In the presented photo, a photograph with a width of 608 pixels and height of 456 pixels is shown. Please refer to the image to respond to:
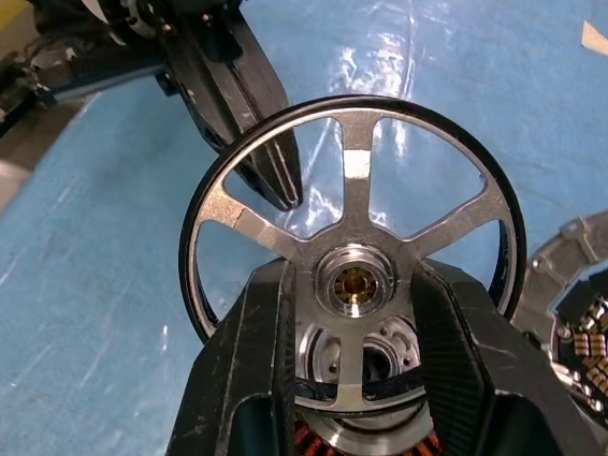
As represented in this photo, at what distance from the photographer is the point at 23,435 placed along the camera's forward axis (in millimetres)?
162

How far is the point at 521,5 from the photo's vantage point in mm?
309

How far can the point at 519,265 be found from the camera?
97 millimetres

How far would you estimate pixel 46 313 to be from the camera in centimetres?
18.4

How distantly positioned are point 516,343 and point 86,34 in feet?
0.544

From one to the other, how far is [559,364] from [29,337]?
0.671 feet

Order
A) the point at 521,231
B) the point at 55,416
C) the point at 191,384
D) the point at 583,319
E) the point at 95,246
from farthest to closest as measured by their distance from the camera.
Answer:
the point at 95,246 > the point at 55,416 > the point at 583,319 > the point at 521,231 > the point at 191,384

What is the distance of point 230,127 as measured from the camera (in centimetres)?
13.4

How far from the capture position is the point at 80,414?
167 mm

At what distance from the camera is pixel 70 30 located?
0.151 m

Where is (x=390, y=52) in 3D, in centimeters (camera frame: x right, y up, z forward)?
(5.6, 11.4, 27.5)

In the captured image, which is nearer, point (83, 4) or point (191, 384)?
point (191, 384)

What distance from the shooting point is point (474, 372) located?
62 mm

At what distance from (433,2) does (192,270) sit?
29.2 cm

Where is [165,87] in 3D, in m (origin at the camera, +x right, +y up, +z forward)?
(-0.054, 0.055, 0.167)

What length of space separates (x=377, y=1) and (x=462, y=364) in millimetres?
294

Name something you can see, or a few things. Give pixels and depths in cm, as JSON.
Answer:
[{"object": "spoked rotor", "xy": [355, 163], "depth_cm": 8.8}, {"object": "housing", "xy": [364, 455], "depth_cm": 14.0}]

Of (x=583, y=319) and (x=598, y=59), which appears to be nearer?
(x=583, y=319)
